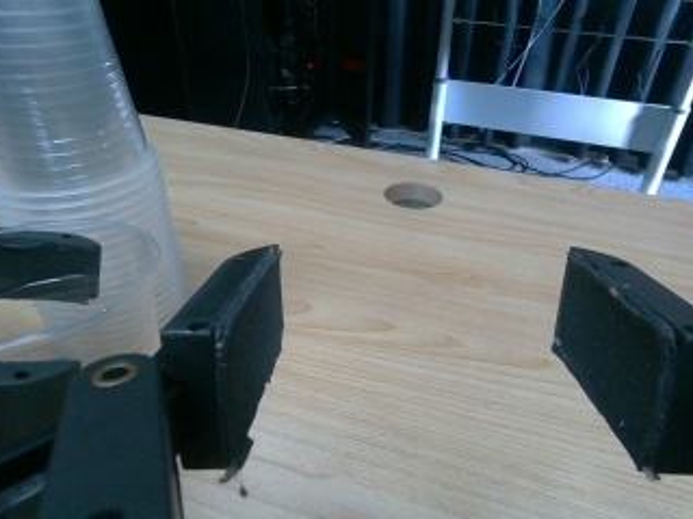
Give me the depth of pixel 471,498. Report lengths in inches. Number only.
7.1
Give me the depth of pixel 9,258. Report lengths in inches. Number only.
6.5
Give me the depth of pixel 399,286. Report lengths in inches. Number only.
11.6
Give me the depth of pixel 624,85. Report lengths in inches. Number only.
68.3
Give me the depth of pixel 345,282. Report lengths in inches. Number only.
11.7
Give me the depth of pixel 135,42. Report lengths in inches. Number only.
56.7
